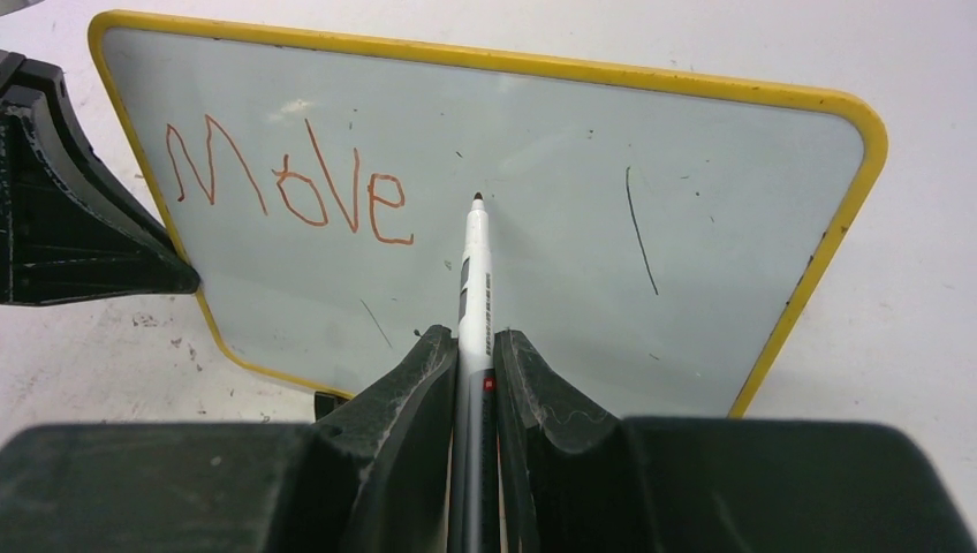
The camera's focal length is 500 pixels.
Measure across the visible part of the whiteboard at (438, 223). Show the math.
Real size ≈ 29.6 cm
Opposite edges: (154, 193), (826, 265)
Apparent size = √((826 - 154)² + (265 - 193)²) = 676 px
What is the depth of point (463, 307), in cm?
14.2
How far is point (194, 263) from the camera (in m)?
0.275
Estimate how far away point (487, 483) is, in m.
0.100
